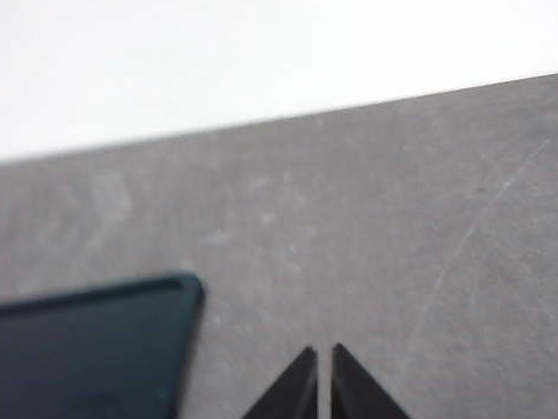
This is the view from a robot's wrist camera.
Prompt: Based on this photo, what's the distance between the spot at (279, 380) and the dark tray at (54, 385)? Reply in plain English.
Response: About 27.3 cm, straight-line.

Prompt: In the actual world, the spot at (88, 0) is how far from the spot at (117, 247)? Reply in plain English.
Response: approx 35.1 cm

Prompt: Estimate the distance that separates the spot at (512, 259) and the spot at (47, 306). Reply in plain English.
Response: Just about 33.9 cm.

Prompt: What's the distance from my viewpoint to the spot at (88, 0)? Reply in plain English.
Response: Its depth is about 66.9 cm.

